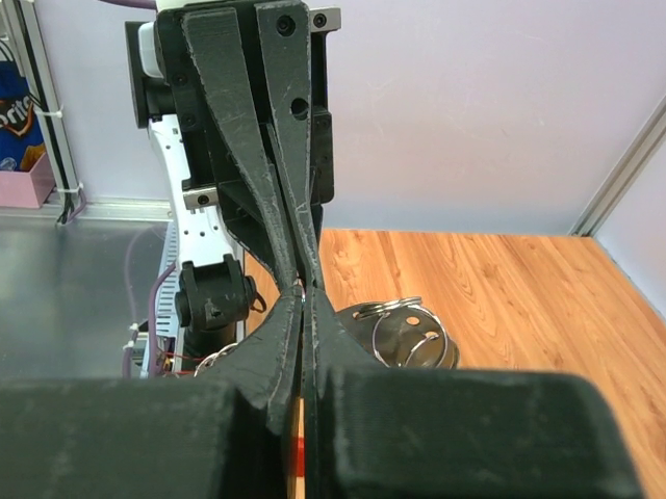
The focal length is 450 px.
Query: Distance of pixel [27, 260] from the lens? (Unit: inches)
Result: It's about 25.3 in away.
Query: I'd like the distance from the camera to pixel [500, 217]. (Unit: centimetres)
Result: Looks like 93.5 cm.
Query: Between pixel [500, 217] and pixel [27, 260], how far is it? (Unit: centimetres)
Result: Straight line: 85.8 cm.
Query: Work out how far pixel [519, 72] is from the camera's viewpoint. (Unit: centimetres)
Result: Roughly 73.4 cm.
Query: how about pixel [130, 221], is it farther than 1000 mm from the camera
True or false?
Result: false
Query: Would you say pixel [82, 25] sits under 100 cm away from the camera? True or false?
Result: true
